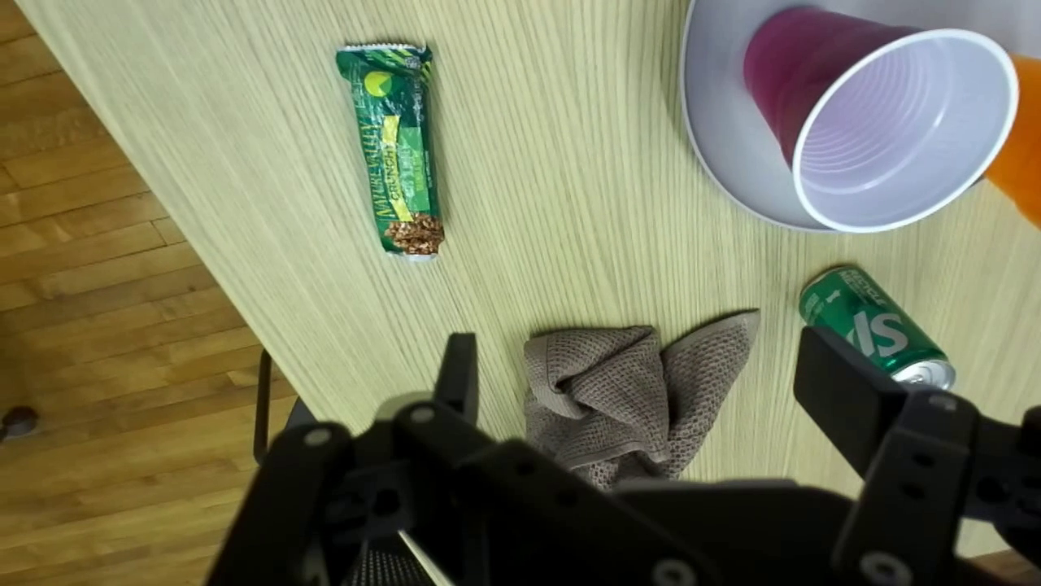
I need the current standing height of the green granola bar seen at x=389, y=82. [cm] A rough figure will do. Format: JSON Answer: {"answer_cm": 3}
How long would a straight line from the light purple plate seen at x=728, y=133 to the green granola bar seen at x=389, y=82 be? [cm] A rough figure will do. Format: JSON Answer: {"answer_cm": 21}
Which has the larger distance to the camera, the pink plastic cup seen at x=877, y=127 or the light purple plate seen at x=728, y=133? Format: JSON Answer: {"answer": "light purple plate"}
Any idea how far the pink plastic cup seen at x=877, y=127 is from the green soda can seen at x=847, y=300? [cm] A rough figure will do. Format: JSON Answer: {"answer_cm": 15}
